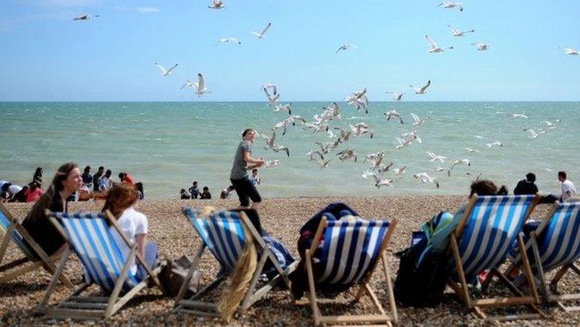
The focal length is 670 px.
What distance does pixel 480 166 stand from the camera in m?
28.6

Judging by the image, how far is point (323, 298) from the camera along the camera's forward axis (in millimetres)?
5299

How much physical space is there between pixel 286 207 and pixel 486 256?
796 cm

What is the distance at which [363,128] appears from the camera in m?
14.8

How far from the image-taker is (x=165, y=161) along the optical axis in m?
29.2

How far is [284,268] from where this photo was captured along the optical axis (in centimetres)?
508

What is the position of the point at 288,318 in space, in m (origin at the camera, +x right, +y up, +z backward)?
(-0.01, -1.09, -4.74)

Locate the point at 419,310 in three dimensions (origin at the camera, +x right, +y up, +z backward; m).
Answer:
(0.96, -1.09, -4.98)

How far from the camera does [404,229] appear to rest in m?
9.62

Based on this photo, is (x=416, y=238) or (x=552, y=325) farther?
(x=416, y=238)

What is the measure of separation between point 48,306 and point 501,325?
327 cm

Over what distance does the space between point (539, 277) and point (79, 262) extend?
14.0ft

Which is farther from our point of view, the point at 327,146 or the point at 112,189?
the point at 327,146

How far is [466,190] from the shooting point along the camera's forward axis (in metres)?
21.8

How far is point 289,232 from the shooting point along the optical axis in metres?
9.21

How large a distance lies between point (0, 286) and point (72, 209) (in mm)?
7578

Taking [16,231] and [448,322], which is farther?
[16,231]

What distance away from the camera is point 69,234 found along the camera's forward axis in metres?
4.80

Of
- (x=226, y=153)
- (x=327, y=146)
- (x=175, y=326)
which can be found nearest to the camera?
(x=175, y=326)

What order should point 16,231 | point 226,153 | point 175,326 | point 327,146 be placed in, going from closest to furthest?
point 175,326, point 16,231, point 327,146, point 226,153

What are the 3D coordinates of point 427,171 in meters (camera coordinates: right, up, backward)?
(5.50, -0.31, -26.96)

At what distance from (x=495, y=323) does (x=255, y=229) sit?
1811mm

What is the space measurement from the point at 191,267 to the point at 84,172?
13075mm
